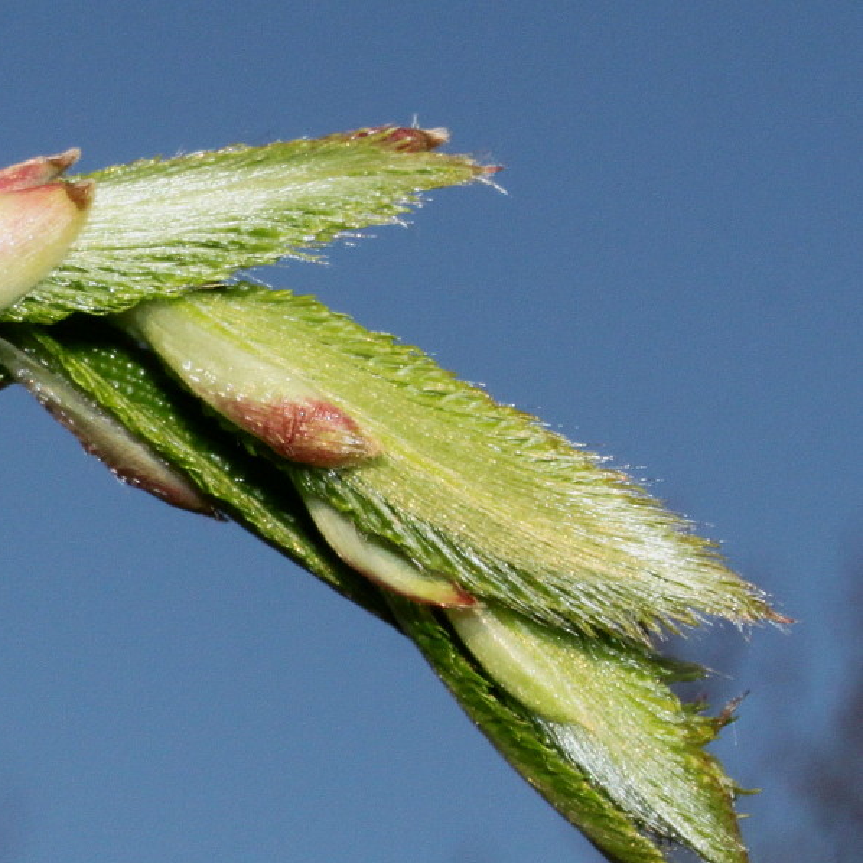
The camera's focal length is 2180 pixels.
The camera is separated from the elongated leaf blade at (235, 214) by four inches.
The camera's distance to the spot at pixel (577, 593) comes out to four inches.
Relative to the camera, the spot at pixel (35, 335) sits at a depth of four inches.
In camera coordinates, the spot at pixel (299, 224) has a depth of four inches.
The camera's distance to the spot at pixel (463, 526) comes out to four inches.
